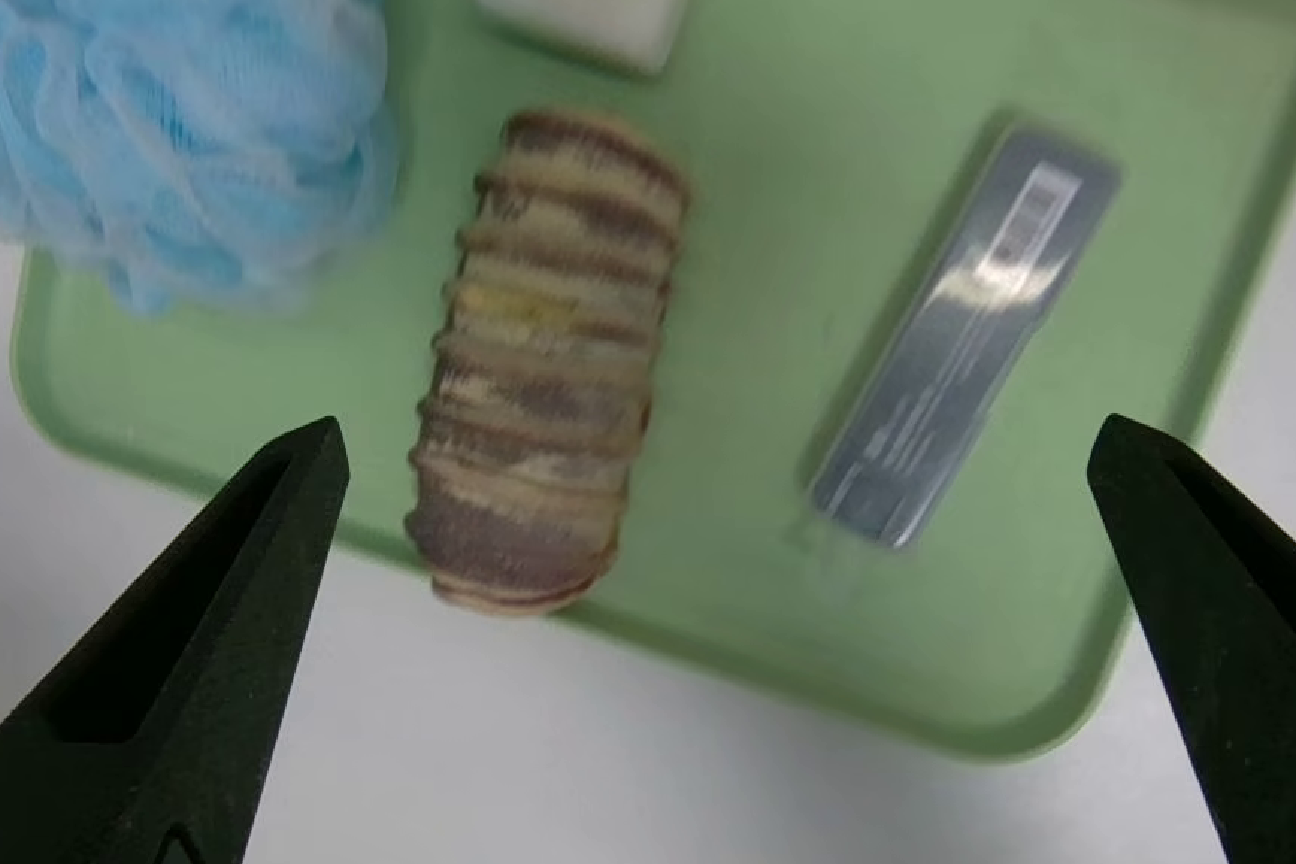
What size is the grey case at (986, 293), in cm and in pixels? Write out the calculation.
True size: about 12.6 cm
Endpoints: (855, 533), (1071, 139)
Size in the image = sqrt((1071 - 855)^2 + (533 - 139)^2) = 449 px
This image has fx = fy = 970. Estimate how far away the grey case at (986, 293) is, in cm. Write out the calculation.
Distance from the camera = focal length * true size / size in the image = 970 * 12.6 / 449 = 27.2 cm
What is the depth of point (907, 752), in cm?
31.0
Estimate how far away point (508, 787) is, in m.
0.34
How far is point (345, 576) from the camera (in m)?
0.34
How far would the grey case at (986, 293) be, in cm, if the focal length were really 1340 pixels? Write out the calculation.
Distance from the camera = focal length * true size / size in the image = 1340 * 12.6 / 449 = 37.6 cm
